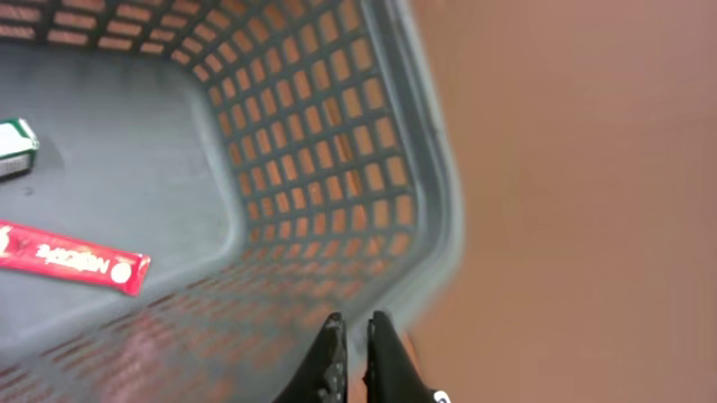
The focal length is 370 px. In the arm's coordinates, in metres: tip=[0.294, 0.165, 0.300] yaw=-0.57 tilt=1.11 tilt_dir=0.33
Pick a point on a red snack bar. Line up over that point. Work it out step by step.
Red snack bar: pixel (40, 252)
Going straight down, the gripper lands at: (58, 323)
Offset right in the image ≈ -0.021 m
Offset up in the image ≈ 0.047 m
Image right, in the arm's axes = (cos(yaw), sin(yaw)) = (cos(-0.57), sin(-0.57)) = (0.842, -0.540)
Image up, in the arm's axes = (-sin(yaw), cos(yaw)) = (0.540, 0.842)
Move = offset right × image right + offset up × image up = -0.021 × (0.842, -0.540) + 0.047 × (0.540, 0.842) = (0.008, 0.051) m
Goal = tip + move = (0.294, 0.165) + (0.008, 0.051) = (0.302, 0.216) m
Distance to move = √(0.008² + 0.051²) = 0.052 m
Already lined up (within 0.02 m)? 0.052 ≥ 0.02, so no
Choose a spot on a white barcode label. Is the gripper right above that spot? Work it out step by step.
White barcode label: pixel (16, 163)
Going straight down, the gripper lands at: (58, 323)
Offset right in the image ≈ -0.048 m
Offset up in the image ≈ 0.105 m
Image right, in the arm's axes = (cos(yaw), sin(yaw)) = (cos(-0.57), sin(-0.57)) = (0.842, -0.540)
Image up, in the arm's axes = (-sin(yaw), cos(yaw)) = (0.540, 0.842)
Move = offset right × image right + offset up × image up = -0.048 × (0.842, -0.540) + 0.105 × (0.540, 0.842) = (0.016, 0.114) m
Goal = tip + move = (0.294, 0.165) + (0.016, 0.114) = (0.310, 0.279) m
Distance to move = √(0.016² + 0.114²) = 0.115 m
Lined up (within 0.02 m)? 0.115 ≥ 0.02, so no
